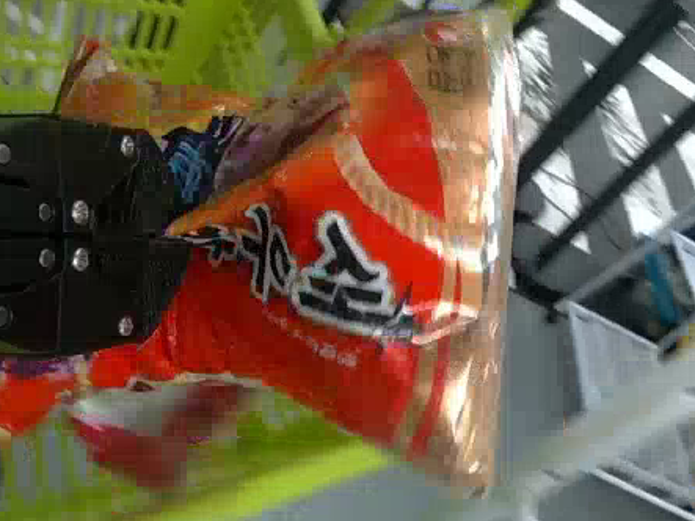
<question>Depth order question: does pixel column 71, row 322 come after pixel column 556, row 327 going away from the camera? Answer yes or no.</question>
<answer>No</answer>
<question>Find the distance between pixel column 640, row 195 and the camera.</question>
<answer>3.0 metres, roughly.</answer>
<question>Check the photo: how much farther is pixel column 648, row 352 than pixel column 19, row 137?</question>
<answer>by 1.9 metres</answer>
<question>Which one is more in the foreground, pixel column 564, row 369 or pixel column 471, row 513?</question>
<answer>Pixel column 471, row 513 is the nearer one.</answer>
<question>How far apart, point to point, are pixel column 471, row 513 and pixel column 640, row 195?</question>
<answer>I get 3.1 metres.</answer>
